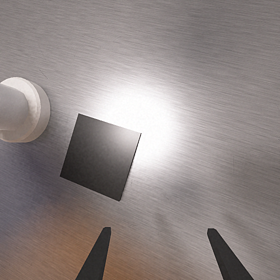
How far should I advance the hand so its fingertips are level with the tile? Measure in inches.
Answer:
4.1 inches
Give the lateral move that would center the gripper on the tile. Measure in inches.
Answer:
2.6 inches to the left
